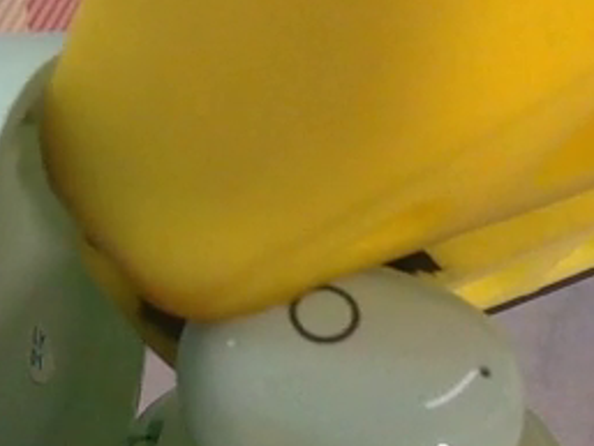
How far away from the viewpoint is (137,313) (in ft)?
0.200

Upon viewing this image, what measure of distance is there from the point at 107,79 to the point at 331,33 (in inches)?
0.52

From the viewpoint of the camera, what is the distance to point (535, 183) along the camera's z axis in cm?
4.6

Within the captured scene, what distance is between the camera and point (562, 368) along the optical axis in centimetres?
49.8

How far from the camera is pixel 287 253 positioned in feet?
0.149

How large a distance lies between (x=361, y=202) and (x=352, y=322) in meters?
0.011

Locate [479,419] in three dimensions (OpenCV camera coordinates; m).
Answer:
(0.010, 0.011, 0.049)

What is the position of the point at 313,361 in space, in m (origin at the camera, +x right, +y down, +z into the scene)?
(0.001, 0.008, 0.049)

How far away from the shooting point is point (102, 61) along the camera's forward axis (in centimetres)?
4.7

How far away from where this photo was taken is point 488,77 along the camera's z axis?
0.038 metres

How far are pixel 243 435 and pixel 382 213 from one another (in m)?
0.015

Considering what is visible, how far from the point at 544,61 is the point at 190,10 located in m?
0.018

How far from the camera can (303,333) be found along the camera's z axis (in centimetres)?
5.0

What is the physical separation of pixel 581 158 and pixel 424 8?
0.013 metres

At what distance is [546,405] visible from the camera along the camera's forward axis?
0.464 meters

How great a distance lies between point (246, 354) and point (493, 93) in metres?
0.021

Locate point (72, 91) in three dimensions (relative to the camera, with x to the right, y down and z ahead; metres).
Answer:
(-0.012, -0.007, 0.049)

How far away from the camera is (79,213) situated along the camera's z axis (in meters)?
0.052
